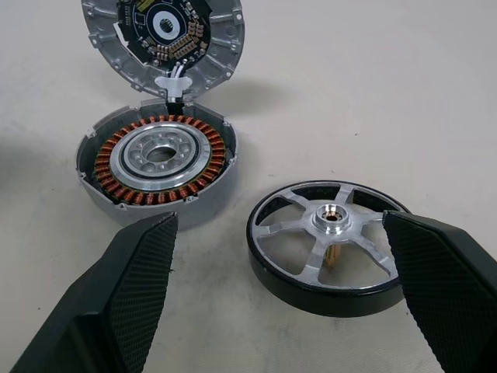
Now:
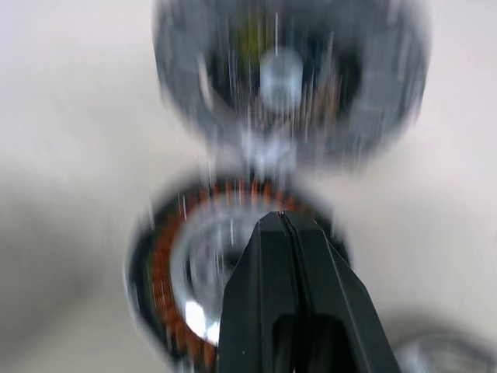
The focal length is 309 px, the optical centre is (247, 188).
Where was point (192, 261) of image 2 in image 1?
[125, 153]
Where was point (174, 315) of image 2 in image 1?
[113, 180]
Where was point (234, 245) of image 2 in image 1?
[156, 141]
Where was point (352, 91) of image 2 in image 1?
[208, 17]
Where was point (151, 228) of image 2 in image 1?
[95, 138]
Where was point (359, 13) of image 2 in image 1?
out of view
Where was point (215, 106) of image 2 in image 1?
[130, 48]
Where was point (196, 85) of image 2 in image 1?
[114, 33]
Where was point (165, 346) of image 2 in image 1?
[106, 196]
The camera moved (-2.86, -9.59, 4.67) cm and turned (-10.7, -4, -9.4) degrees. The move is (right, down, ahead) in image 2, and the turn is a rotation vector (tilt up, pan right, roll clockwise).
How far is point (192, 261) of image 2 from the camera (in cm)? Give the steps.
Same point in image 1: (125, 153)
Lens distortion: small
Corrected for the turn = (125, 153) rotated by (10.7, 4, 9.4) degrees = (157, 76)
Shift in y = 76 − 261 = -185 px
Pixels from centre = 76 − 188 = -112 px
Depth = (focal length × move down − pixels from centre × move ahead) ÷ shift = (309 × (-9.59) − (-112) × 4.67) ÷ (-185) = (-2963.31 − (-523.04)) ÷ (-185) = -2440.27 ÷ (-185) = 13.2 cm
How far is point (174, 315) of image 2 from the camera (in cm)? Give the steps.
Same point in image 1: (113, 180)
Lens distortion: small
Corrected for the turn = (113, 180) rotated by (10.7, 4, 9.4) degrees = (142, 102)
Shift in y = 102 − 315 = -213 px
Pixels from centre = 102 − 188 = -86 px
Depth = (focal length × move down − pixels from centre × move ahead) ÷ shift = (309 × (-9.59) − (-86) × 4.67) ÷ (-213) = (-2963.31 − (-401.62)) ÷ (-213) = -2561.69 ÷ (-213) = 12.0 cm
